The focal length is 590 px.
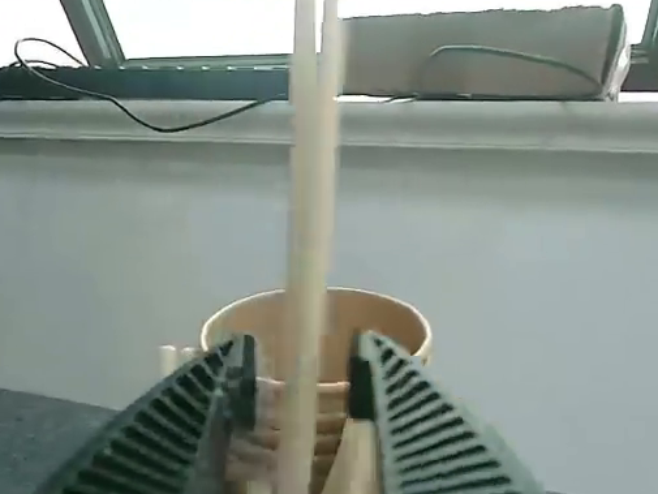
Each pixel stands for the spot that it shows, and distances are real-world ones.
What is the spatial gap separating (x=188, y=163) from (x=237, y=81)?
8.4cm

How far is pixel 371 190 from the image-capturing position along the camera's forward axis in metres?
0.433

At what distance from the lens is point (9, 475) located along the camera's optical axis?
1.219ft

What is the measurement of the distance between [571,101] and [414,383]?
1.010 ft

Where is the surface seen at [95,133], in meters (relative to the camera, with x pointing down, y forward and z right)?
(-0.099, 0.506, -0.203)

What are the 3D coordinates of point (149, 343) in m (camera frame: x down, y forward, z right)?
(0.086, 0.521, -0.160)

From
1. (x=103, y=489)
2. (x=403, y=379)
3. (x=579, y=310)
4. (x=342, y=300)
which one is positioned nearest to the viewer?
(x=103, y=489)

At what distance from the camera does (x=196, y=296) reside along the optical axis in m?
0.499

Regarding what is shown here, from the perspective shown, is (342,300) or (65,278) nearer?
(342,300)

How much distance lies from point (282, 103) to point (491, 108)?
0.149 meters

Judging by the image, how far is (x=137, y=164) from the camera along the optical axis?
19.58 inches

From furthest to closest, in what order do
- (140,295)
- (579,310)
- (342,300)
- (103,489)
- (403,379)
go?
1. (140,295)
2. (579,310)
3. (342,300)
4. (403,379)
5. (103,489)

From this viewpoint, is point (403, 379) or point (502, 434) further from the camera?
point (502, 434)

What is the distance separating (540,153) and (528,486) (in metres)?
0.338

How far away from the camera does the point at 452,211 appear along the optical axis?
0.417 meters

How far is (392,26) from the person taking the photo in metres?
0.403

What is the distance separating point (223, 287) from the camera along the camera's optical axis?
0.489 m

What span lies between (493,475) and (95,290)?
504 millimetres

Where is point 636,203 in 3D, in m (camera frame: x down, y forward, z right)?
(-0.027, 0.378, 0.194)

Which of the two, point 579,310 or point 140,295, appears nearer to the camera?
point 579,310

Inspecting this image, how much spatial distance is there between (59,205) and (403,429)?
20.08 inches

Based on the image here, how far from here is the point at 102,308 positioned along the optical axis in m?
0.533

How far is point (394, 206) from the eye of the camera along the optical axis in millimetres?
430
